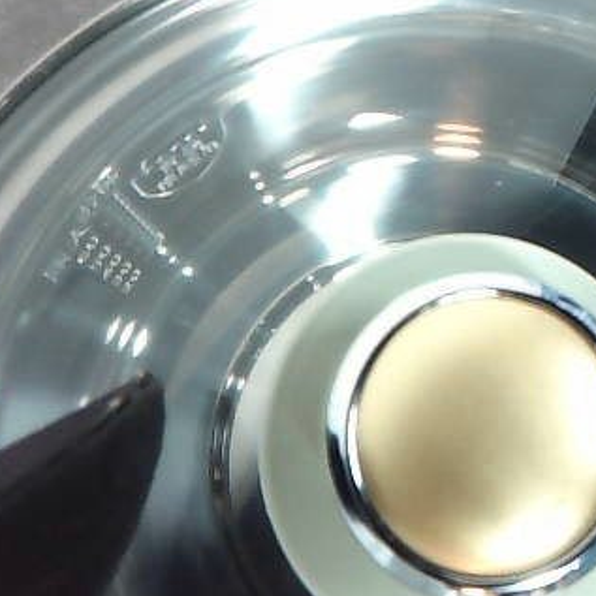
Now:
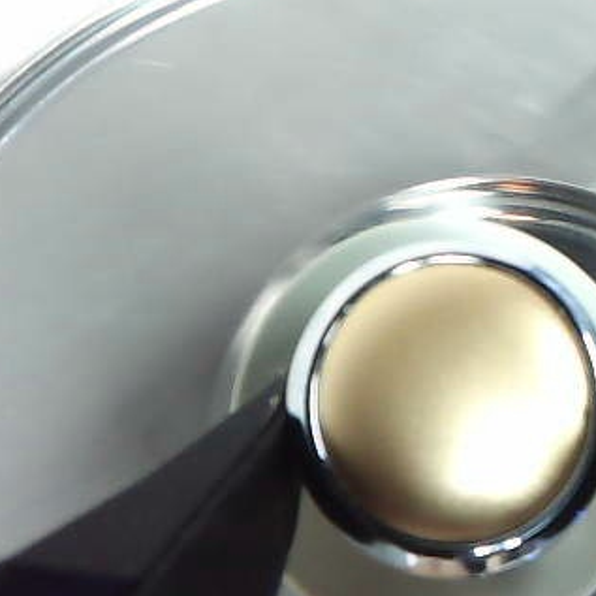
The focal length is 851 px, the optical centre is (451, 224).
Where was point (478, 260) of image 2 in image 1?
moved
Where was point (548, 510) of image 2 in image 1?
moved
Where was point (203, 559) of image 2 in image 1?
on the gripper
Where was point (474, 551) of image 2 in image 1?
moved
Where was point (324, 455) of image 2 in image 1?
moved
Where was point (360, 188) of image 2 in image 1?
out of view
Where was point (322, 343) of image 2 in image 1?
moved
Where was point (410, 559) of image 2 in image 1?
moved
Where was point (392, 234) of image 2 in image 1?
moved
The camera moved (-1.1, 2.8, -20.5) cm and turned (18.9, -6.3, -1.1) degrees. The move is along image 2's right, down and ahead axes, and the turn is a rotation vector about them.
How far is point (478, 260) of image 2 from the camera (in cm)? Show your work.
In image 1: it moved, so can't triangulate
Estimated depth ≈ 11.9 cm
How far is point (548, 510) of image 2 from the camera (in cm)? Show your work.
In image 1: it moved, so can't triangulate
Estimated depth ≈ 10.4 cm
